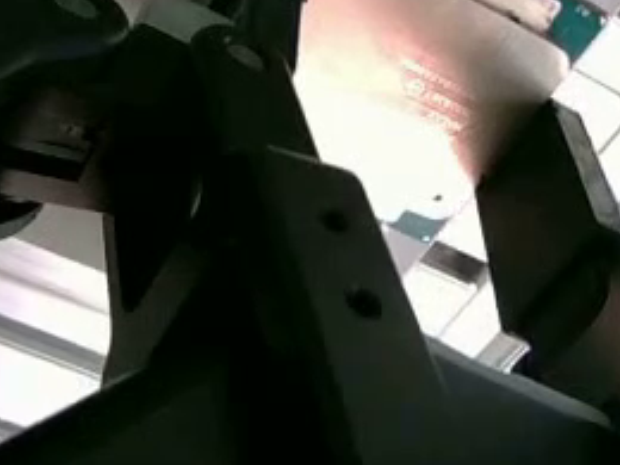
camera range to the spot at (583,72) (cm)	20.6
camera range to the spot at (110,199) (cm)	11.7
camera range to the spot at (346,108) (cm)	15.1
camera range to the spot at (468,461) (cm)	7.4
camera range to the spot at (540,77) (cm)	14.7
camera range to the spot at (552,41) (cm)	14.3
